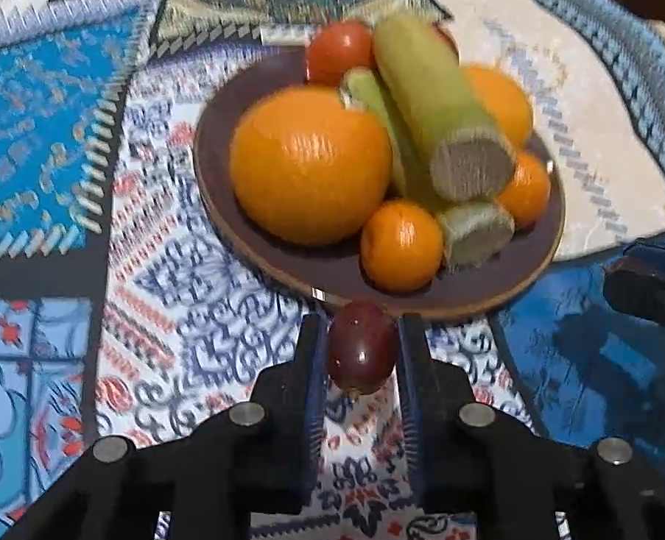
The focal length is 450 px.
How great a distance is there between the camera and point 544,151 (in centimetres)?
23.4

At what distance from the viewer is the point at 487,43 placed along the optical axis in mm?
289

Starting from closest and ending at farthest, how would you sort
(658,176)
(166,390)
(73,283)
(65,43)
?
1. (166,390)
2. (73,283)
3. (658,176)
4. (65,43)

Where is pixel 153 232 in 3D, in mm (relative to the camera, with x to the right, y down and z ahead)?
(-83, -16, 199)

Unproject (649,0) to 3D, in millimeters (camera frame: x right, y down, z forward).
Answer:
(1440, -1187, 1403)

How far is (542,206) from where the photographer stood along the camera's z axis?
7.84 inches

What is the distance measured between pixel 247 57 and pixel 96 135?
107 mm

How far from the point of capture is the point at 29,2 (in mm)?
309

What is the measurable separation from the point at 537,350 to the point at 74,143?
258 mm

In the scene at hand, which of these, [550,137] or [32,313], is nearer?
[32,313]

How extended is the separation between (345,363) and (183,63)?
228mm

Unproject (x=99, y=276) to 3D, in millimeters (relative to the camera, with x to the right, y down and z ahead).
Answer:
(-105, 6, 185)

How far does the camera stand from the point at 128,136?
0.725 ft

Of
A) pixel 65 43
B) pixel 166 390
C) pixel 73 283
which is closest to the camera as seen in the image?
pixel 166 390

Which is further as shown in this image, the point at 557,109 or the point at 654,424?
the point at 557,109

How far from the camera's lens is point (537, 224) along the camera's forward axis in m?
0.209

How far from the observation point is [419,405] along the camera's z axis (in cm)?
8.5

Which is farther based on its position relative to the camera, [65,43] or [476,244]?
[65,43]

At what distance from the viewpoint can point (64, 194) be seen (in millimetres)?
200

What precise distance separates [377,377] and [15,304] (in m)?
0.166

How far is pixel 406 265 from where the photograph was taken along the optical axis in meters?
0.169

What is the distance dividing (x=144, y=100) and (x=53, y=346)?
0.485 ft

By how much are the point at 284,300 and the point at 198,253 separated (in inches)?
1.81
